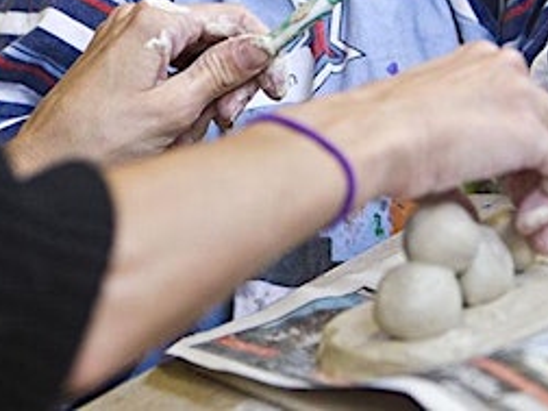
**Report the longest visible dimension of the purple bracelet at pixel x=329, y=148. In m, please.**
0.057 meters

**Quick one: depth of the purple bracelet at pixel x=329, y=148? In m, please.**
1.055 meters

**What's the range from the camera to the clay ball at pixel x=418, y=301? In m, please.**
1.134 meters

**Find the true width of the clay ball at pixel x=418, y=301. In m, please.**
0.046 meters

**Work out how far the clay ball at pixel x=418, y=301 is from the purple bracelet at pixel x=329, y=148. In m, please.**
0.121 meters

